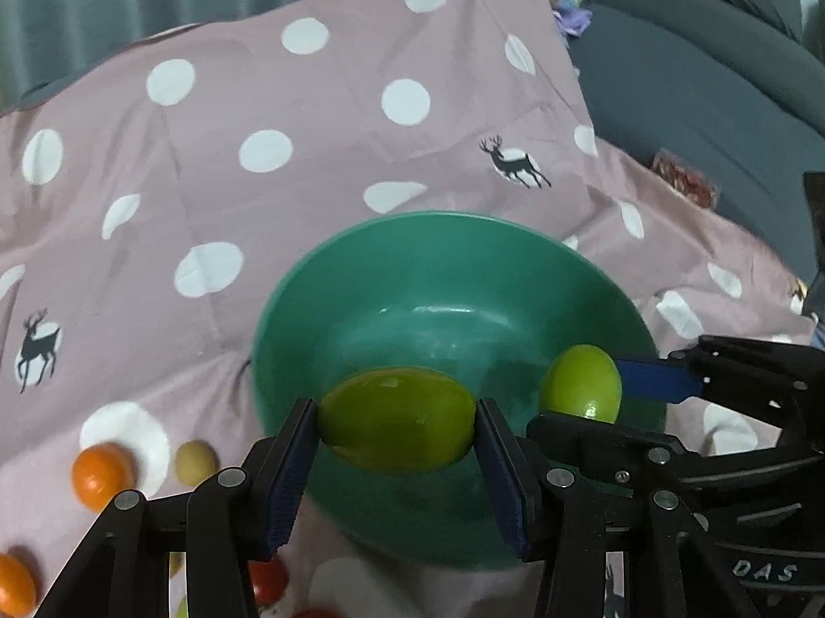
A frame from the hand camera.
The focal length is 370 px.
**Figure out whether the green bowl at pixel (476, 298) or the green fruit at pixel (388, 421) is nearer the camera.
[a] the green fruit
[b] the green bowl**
a

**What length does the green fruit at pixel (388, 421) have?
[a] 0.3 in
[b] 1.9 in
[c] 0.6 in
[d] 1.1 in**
b

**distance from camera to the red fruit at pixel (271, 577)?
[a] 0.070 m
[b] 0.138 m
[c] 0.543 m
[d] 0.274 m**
b

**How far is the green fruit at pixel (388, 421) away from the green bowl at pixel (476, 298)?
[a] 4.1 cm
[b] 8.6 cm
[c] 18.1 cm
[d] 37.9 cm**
c

